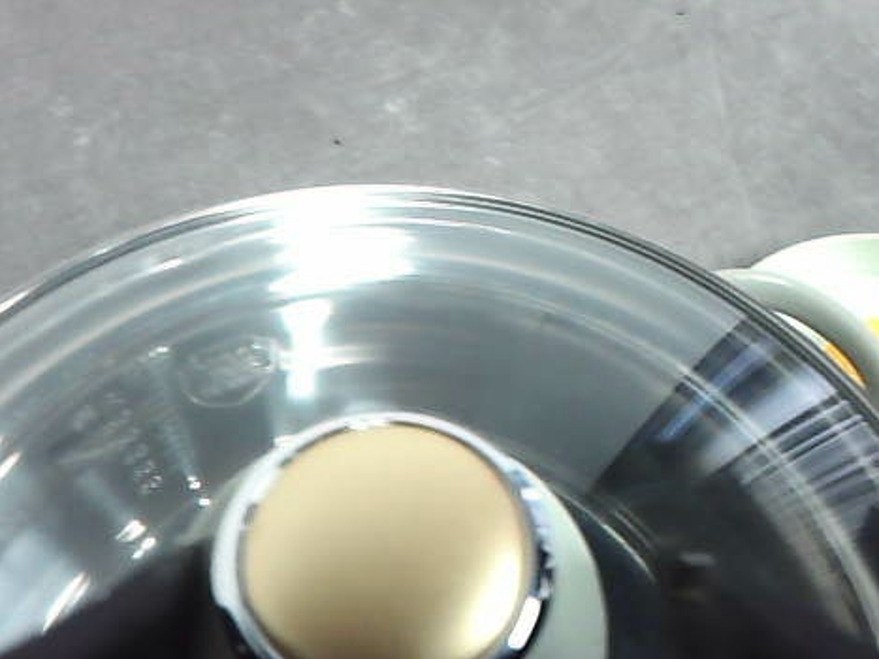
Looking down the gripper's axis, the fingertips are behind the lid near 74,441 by seventy-three millimetres.
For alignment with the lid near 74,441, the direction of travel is left.
